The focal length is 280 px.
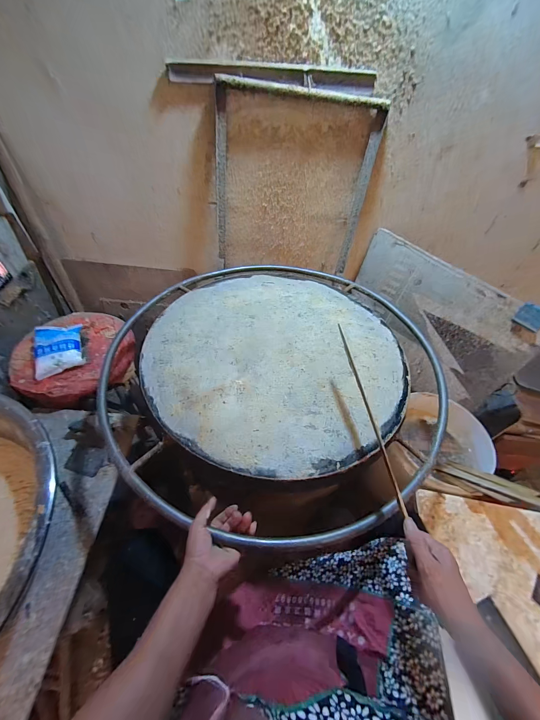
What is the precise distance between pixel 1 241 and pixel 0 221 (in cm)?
6.6

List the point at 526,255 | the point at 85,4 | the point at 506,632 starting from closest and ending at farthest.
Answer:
the point at 506,632, the point at 85,4, the point at 526,255

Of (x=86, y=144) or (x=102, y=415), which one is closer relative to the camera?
(x=102, y=415)

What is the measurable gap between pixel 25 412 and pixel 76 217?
75.7 cm

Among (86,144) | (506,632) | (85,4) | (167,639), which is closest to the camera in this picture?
(167,639)

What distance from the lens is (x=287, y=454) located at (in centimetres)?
52.8

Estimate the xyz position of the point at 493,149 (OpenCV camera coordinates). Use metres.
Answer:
(0.648, -0.612, 0.817)

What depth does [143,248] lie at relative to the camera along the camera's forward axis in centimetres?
110.4

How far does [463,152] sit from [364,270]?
1.378 feet

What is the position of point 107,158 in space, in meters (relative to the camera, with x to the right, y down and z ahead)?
(-0.517, -0.640, 0.896)

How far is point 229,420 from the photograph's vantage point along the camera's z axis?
56.3cm

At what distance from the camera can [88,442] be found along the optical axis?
709mm

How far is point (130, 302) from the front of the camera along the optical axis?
1.223m

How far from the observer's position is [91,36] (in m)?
0.686

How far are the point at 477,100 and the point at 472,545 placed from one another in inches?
43.36

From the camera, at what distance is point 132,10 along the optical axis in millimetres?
647

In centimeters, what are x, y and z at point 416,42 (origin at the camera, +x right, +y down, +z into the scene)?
(35.1, -75.8, 67.2)

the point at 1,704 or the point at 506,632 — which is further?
the point at 506,632

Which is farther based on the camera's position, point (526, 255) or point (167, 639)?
point (526, 255)

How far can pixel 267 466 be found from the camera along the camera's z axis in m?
0.515

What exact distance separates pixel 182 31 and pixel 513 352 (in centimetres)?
119.4

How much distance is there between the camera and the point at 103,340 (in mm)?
850

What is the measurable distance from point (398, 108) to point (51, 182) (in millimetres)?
1067
